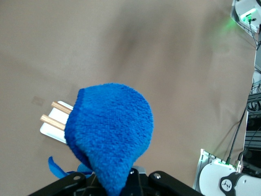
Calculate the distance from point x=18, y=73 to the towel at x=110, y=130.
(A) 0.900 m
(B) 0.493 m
B
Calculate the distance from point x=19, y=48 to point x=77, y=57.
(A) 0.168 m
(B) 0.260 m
A
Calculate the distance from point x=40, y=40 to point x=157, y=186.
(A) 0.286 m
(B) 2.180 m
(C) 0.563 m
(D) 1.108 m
C
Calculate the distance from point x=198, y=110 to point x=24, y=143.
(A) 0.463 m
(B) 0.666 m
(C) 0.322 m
B
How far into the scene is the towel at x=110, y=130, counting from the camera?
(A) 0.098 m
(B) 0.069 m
A
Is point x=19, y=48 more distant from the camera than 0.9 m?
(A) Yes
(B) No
B
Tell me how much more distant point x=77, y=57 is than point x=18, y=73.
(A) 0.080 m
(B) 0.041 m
A
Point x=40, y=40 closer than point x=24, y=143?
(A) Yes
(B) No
B
